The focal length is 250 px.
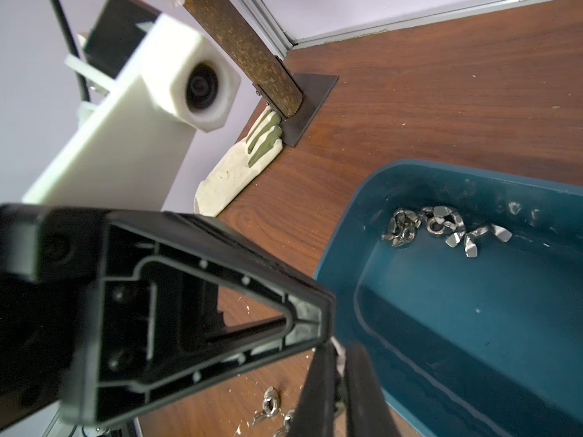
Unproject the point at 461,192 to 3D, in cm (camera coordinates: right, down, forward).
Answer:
(14.5, -2.1, 19.7)

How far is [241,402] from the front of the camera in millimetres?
319

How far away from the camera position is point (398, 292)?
23.7 centimetres

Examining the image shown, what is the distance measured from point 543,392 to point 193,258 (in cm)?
23.0

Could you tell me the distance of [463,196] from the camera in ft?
0.66

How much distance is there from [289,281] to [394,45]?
448 mm

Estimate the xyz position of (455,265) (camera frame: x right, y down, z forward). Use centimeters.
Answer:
(14.9, 4.0, 21.1)

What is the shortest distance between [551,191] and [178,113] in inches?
8.45

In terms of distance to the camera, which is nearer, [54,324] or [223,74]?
[54,324]

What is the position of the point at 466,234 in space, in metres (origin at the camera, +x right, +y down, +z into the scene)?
(0.158, 0.013, 0.208)

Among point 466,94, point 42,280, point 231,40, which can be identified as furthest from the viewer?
point 231,40

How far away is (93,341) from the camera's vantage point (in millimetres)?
93

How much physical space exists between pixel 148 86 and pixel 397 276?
0.771 feet

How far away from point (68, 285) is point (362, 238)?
0.22 meters

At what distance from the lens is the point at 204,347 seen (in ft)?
0.35

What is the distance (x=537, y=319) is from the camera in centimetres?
16.1

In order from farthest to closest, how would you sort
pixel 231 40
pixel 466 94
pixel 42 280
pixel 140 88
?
pixel 231 40, pixel 466 94, pixel 140 88, pixel 42 280

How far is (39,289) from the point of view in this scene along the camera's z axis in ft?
0.29

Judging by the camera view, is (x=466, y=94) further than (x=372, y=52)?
No

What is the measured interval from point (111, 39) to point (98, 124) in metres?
0.04

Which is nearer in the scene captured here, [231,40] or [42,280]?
[42,280]

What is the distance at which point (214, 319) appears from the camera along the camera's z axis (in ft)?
0.41

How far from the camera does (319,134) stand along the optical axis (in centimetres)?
43.2
